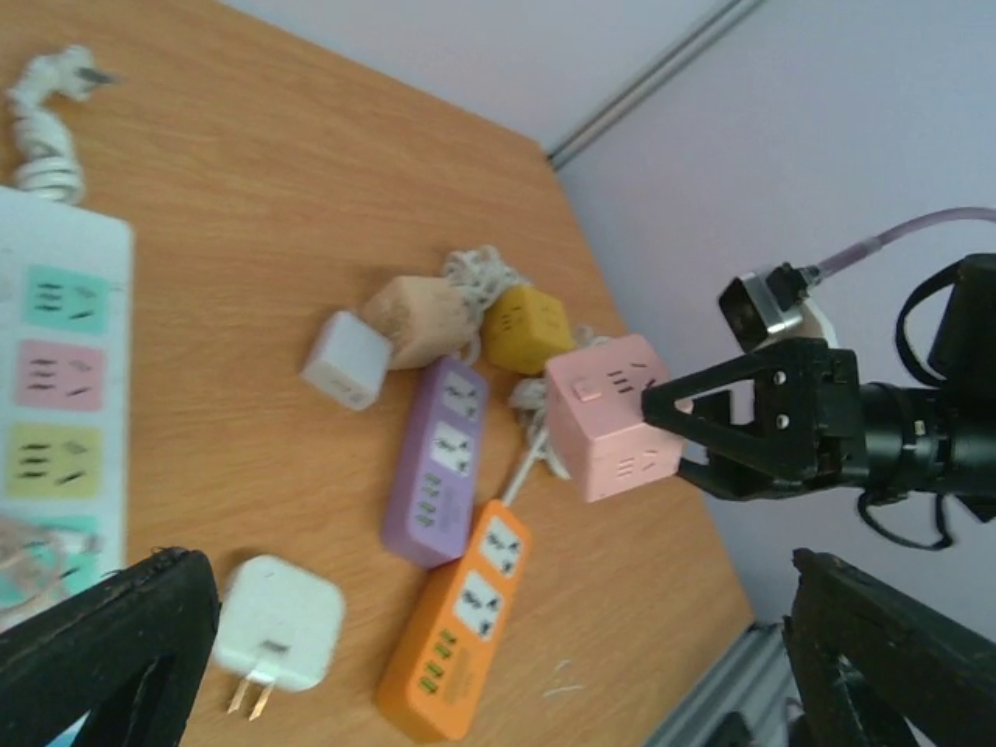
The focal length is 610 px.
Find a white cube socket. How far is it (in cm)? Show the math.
Position in the image: (350, 354)
Edge pixels: (331, 396), (369, 327)
Apparent size = √((369 − 331)² + (396 − 327)²) = 79 px
True size ≈ 5.7 cm
Depth = focal length × true size / apparent size = 610 × 5.7 / 79 = 44.0 cm
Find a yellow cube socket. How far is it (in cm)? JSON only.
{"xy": [526, 327], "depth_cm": 53.9}
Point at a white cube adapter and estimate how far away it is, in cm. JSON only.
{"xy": [282, 610], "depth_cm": 31.8}
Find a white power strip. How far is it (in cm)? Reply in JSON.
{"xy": [64, 256], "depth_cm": 30.6}
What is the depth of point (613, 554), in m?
0.57
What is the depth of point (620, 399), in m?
0.30
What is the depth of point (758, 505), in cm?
76.8
